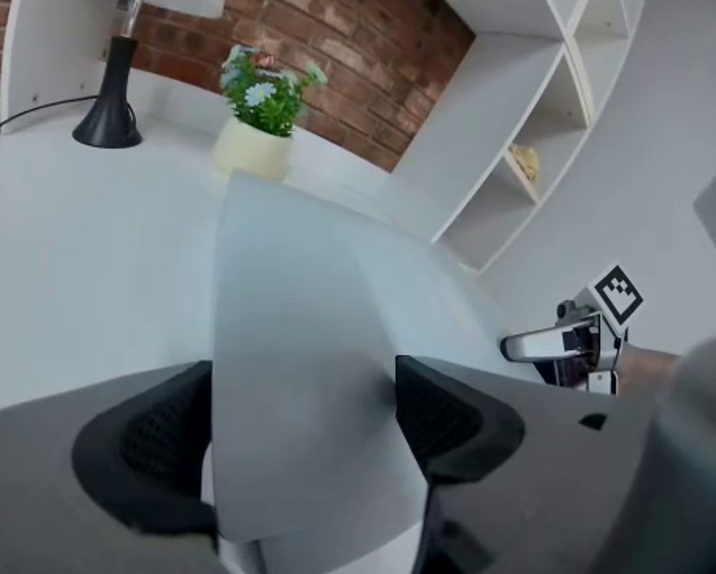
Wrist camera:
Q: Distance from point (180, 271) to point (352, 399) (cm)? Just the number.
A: 14.9
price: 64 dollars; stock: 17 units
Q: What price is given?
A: 64 dollars
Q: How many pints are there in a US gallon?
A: There are 8 pints in a US gallon.
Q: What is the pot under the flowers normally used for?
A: It is used to hold a plant or a flower arrangement.
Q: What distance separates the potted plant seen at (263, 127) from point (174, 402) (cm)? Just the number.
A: 30.9
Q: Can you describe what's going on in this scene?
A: A gripper with black padded fingertips is holding a pale, smooth, curved sheet or panel above a white surface. Behind it are a potted plant with flowers, a black flared stand, a brick-patterned wall and white shelving. Another device with a black-and-white square marker on it is visible at the right.
